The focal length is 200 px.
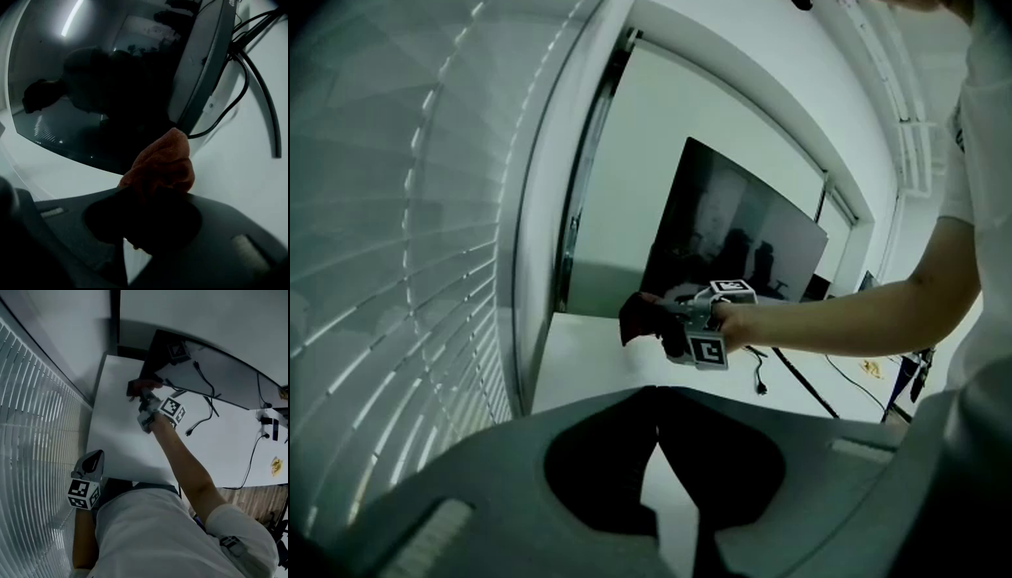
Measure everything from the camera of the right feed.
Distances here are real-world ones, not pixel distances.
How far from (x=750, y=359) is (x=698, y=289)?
1.029ft

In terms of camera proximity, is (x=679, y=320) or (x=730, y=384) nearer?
(x=679, y=320)

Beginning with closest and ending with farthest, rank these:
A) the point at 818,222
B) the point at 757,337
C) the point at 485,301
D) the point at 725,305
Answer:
the point at 485,301 < the point at 757,337 < the point at 725,305 < the point at 818,222

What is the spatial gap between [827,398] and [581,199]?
1.005m

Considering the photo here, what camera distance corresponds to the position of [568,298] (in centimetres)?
68.3

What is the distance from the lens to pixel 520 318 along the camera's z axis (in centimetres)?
26.1

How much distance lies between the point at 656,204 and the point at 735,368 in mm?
587

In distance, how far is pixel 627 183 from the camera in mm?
607

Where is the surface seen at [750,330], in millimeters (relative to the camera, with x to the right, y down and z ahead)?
(138, 58, 252)

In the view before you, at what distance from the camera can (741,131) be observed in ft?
2.129

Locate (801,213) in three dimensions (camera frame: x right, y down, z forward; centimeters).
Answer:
(42.7, -21.8, 45.8)

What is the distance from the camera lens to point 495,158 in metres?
0.151

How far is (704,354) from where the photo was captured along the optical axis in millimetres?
271

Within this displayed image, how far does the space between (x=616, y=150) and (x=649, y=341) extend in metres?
0.599

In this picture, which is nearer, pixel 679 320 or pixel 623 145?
pixel 679 320

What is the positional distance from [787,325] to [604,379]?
1.072 feet

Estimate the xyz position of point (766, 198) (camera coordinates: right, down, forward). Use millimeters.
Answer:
(271, -218, 401)

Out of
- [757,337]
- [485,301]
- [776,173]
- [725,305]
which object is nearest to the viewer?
[485,301]

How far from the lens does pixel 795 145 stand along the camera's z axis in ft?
2.475

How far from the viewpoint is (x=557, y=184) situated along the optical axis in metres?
0.400

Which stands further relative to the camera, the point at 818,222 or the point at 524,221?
the point at 818,222

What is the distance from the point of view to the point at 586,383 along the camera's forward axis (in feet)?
1.108

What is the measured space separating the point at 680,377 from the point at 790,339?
0.263m
